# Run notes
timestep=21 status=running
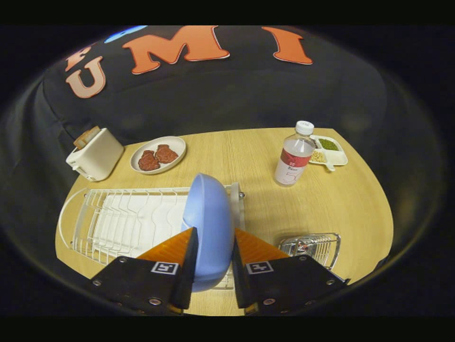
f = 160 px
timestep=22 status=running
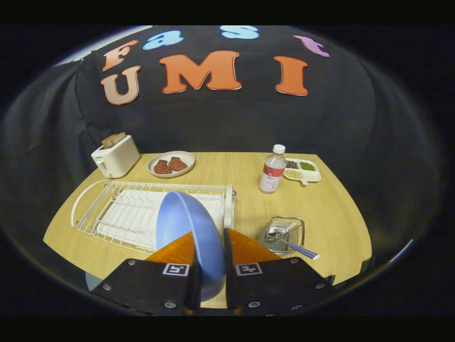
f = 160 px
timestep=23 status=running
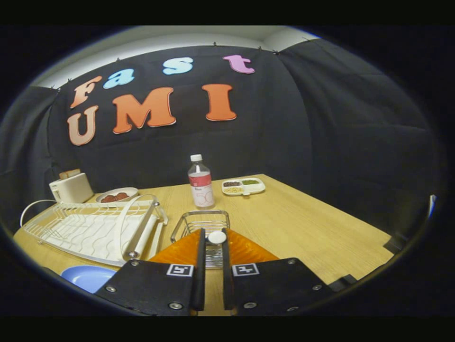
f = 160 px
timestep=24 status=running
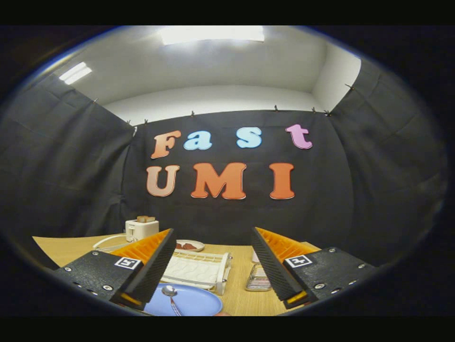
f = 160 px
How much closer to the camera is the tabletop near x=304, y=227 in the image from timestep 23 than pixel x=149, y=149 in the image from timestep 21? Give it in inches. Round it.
7
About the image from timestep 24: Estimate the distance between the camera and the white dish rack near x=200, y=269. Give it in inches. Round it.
17
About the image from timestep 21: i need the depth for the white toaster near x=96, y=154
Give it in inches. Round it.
15
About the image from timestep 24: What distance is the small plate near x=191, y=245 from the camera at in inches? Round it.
28
